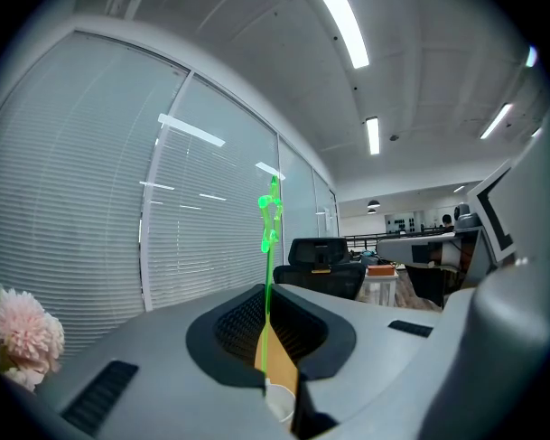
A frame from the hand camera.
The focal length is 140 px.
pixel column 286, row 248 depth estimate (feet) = 4.6
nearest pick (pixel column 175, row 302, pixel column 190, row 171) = pixel column 175, row 302
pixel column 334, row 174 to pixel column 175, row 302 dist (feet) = 16.1
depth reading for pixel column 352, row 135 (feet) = 10.0
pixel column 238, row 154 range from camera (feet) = 3.3
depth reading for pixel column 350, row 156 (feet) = 12.9
